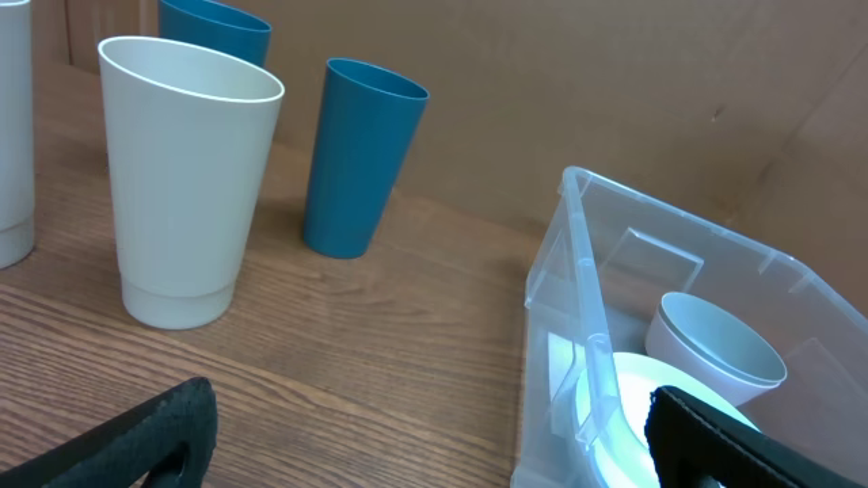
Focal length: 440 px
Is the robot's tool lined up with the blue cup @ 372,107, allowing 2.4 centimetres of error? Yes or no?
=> no
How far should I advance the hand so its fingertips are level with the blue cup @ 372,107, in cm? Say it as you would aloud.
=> twenty-eight centimetres
